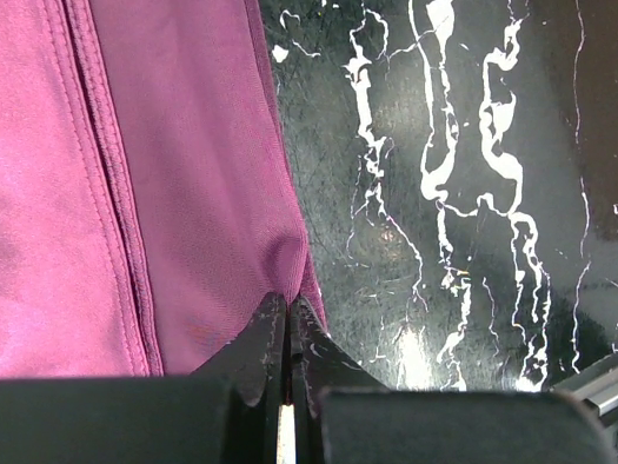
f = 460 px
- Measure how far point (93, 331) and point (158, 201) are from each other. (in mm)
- 53 millimetres
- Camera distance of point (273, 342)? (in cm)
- 10.1 centimetres
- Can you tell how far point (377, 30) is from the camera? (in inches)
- 8.0 inches
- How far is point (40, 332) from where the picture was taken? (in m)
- 0.153 metres
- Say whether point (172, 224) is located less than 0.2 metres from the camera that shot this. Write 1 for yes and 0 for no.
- 1
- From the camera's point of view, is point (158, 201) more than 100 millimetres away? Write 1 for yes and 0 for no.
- 1
